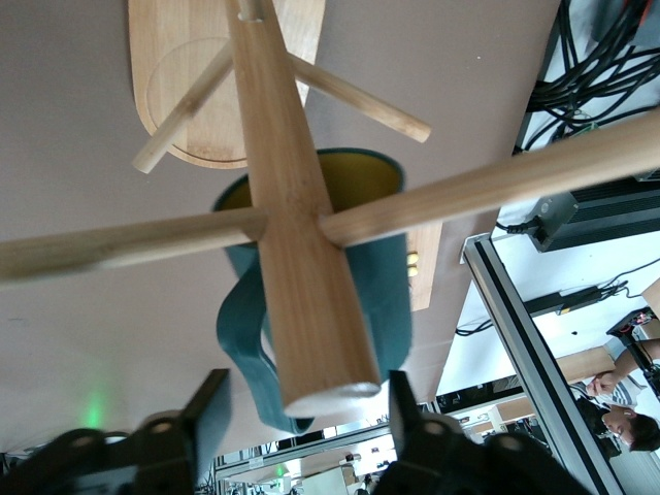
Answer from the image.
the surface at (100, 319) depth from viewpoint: 58.8 cm
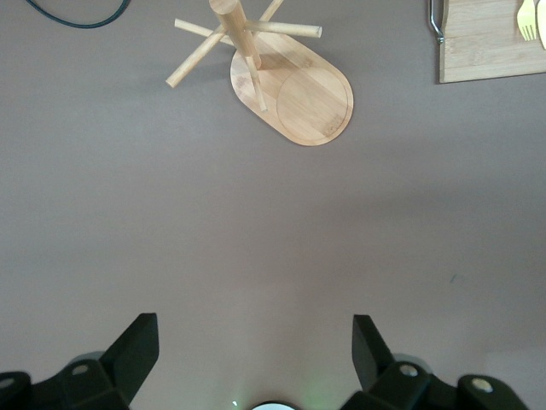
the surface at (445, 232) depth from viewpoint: 61.2 cm
